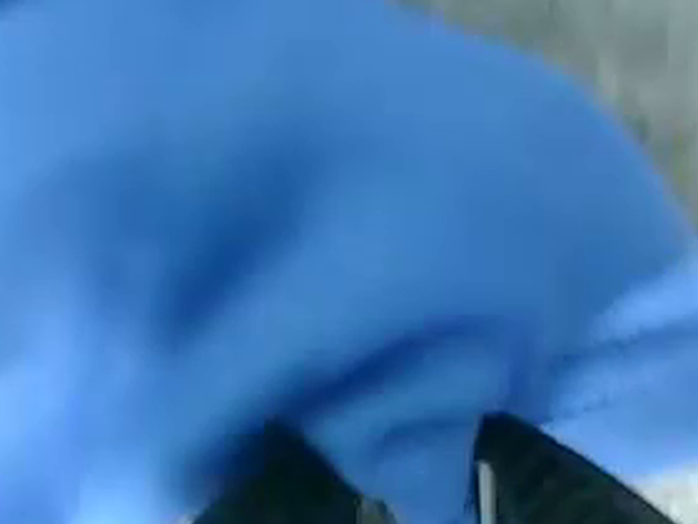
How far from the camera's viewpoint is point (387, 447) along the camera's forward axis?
12.6 cm

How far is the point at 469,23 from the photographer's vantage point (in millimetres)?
142

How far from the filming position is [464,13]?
14.1cm

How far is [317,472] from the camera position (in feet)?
0.40
